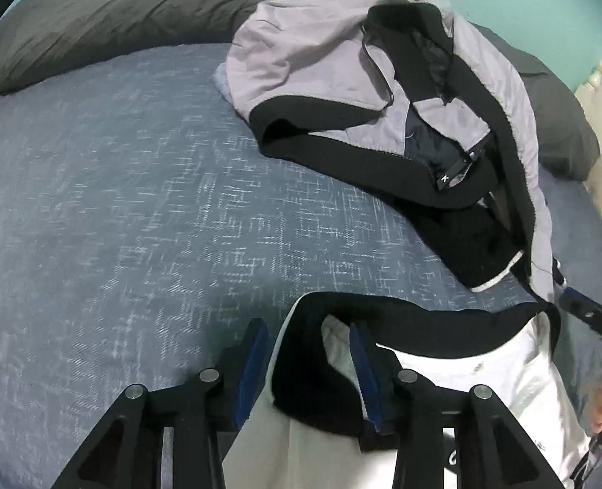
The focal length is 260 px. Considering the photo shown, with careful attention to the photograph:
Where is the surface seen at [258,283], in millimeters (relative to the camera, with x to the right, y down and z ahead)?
(-25, 23, 153)

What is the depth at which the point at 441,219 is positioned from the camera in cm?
20.2

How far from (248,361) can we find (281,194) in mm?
133

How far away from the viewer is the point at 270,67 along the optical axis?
22.3 cm

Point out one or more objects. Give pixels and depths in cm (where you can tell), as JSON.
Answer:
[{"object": "bed", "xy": [116, 204], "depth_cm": 15.3}, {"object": "pillows", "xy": [95, 23]}, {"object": "shirt", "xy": [466, 373], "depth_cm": 14.5}]

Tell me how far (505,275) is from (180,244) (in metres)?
0.31

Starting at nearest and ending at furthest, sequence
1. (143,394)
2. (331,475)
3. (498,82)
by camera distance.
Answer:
(143,394) < (331,475) < (498,82)

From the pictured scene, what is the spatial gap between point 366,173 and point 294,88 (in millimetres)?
114

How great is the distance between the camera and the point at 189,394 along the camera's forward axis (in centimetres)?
6.4

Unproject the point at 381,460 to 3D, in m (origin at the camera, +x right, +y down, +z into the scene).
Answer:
(0.047, 0.127, 0.107)

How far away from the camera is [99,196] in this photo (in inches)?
5.98

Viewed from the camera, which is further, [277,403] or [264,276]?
[264,276]

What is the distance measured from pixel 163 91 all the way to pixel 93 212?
6.79 inches

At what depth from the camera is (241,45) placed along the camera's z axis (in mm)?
224

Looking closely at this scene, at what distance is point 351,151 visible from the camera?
217 millimetres

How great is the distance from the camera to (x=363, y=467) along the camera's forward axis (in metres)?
0.10

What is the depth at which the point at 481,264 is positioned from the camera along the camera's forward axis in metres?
0.20

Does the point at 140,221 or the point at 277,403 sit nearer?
the point at 277,403
